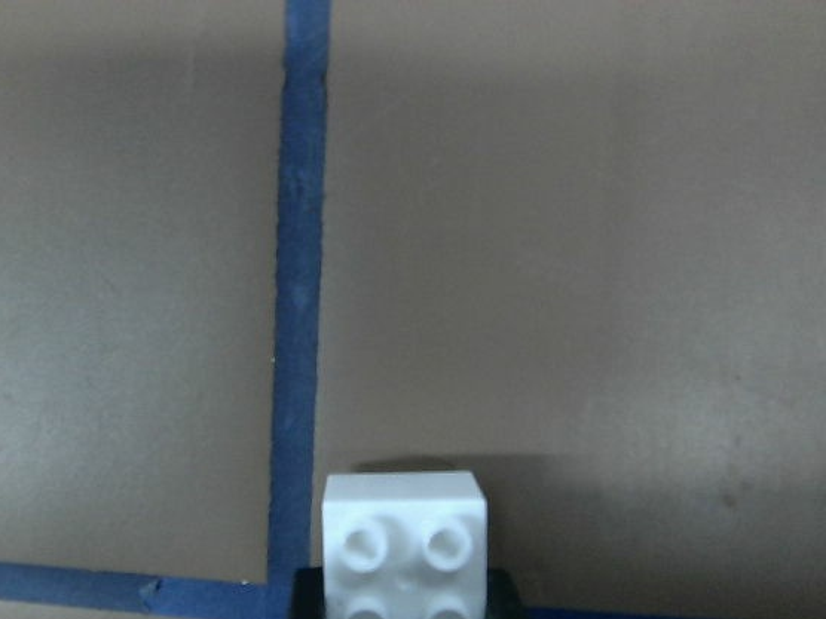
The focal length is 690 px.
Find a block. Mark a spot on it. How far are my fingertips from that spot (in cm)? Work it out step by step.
Where the fingertips would meet: at (407, 606), depth: about 16.0 cm
Block: at (404, 533), depth: about 14.0 cm
Ahead = object depth - fingertip depth = 14.0 - 16.0 = -2.0 cm
Right of the fingertips: about -0.2 cm
Down from the fingertips: about -2.2 cm
Distance = sqrt(ahead^2 + right^2 + down^2) = sqrt((-2.0)^2 + (-0.2)^2 + (-2.2)^2) = 3.0 cm
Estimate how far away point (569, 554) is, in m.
0.160
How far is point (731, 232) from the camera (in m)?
0.151
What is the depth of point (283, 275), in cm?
16.0
